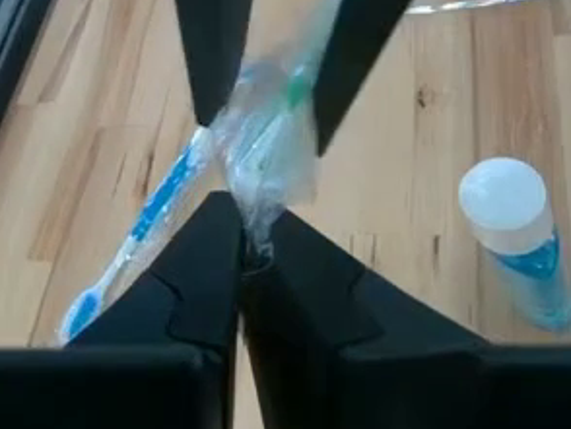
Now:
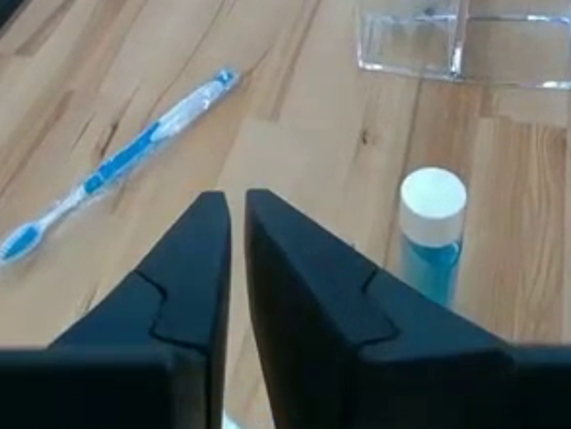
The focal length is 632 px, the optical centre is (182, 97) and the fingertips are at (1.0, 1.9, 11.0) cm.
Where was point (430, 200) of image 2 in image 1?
[499, 205]
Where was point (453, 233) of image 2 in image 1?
[543, 233]
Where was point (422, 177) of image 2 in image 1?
[483, 174]
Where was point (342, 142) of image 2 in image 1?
[397, 113]
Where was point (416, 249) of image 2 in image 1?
[500, 258]
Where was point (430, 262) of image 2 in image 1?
[525, 272]
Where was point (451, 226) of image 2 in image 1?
[537, 228]
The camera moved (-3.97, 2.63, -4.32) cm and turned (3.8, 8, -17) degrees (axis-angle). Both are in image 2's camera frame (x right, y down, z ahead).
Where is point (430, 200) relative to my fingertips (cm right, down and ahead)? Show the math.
In image 1: (499, 205)
Lens distortion: small
Without the rotation = (499, 205) rotated by (-3.8, -8, 17) degrees = (352, 314)
Parallax in y = 314 - 200 = 114 px
Pixels from centre = 314 - 97 = 217 px
Depth = (focal length · move down - pixels from centre · move ahead) / parallax = (632 · 2.63 - 217 · (-4.32)) / 114 = (1662.16 - (-937.44)) / 114 = 2599.6 / 114 = 22.8 cm
Right of the camera = (x - centre x) · depth / focal length = (430 - 182) · 22.8 / 632 = 8.9 cm
Down from the camera = (y - centre y) · depth / focal length = (200 - 97) · 22.8 / 632 = 3.7 cm
Offset = (right, down, depth) - fingertips = (8.9, 3.7, 22.8) - (1.0, 1.9, 11.0) = (7.9, 1.8, 11.8) cm
Between the fingers? no
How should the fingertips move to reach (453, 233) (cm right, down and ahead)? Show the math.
In image 1: (543, 233)
Lens distortion: small
Without the rotation = (543, 233) rotated by (-3.8, -8, 17) degrees = (383, 351)
Parallax in y = 351 - 233 = 118 px
Pixels from centre = 351 - 97 = 254 px
Depth = (focal length · move down - pixels from centre · move ahead) / parallax = (632 · 2.63 - 254 · (-4.32)) / 118 = (1662.16 - (-1097.28)) / 118 = 2759.44 / 118 = 23.4 cm
Right of the camera = (x - centre x) · depth / focal length = (453 - 182) · 23.4 / 632 = 10.0 cm
Down from the camera = (y - centre y) · depth / focal length = (233 - 97) · 23.4 / 632 = 5.0 cm
Offset = (right, down, depth) - fingertips = (10.0, 5.0, 23.4) - (1.0, 1.9, 11.0) = (9.0, 3.1, 12.4) cm
Between the fingers? no
